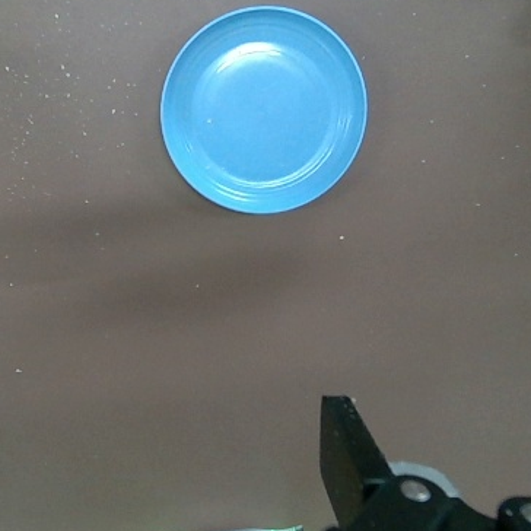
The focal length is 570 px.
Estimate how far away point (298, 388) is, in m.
0.630
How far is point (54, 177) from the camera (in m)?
0.575
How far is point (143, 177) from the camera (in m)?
0.576
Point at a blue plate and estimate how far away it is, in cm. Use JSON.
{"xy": [263, 99], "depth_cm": 55.3}
